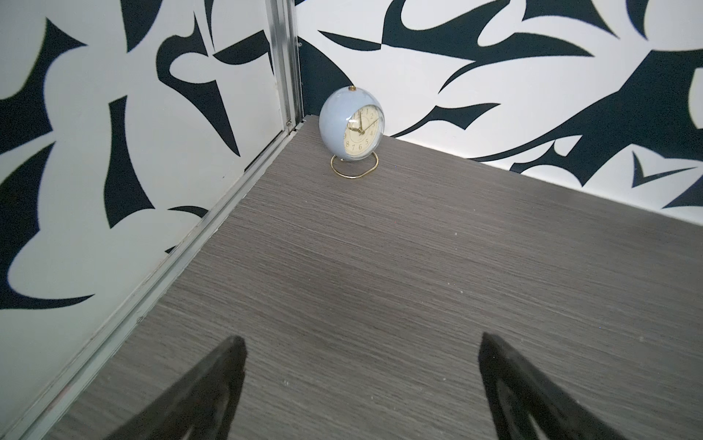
After going 440 mm forward, am I still short of the pale blue clock at column 352, row 129? Return a boolean.
false
By how much, and which way, is the pale blue clock at column 352, row 129 off to the side of the gripper?
left: 7 mm
Using the camera on my hand, how far up or down is the pale blue clock at column 352, row 129 from where I point?
up: 34 mm
